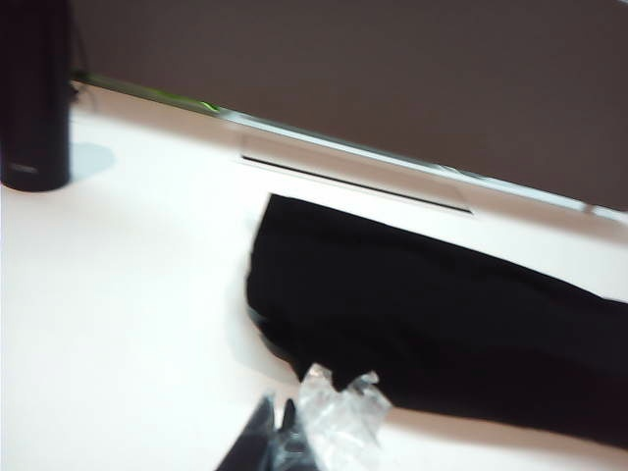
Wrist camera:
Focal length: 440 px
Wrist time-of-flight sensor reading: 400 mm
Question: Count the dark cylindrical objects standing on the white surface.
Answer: One

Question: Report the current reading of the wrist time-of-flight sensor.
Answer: 400 mm

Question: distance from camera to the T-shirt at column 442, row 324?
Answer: Around 42.5 centimetres.

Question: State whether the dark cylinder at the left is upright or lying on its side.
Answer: Upright

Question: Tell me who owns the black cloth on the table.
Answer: Can't tell from the photo

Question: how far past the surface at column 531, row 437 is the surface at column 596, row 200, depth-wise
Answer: Around 51.2 centimetres.

